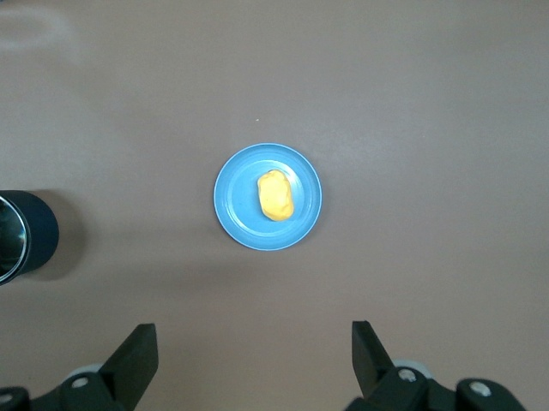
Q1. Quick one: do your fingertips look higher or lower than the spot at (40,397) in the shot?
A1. In the shot, the fingertips appear higher than the spot at (40,397).

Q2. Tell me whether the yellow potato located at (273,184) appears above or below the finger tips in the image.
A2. In the image, the yellow potato located at (273,184) is above the finger tips.

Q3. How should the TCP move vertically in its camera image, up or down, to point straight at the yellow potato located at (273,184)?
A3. It's up.

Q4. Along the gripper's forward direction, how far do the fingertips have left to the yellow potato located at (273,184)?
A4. I'd say 16.7 inches.

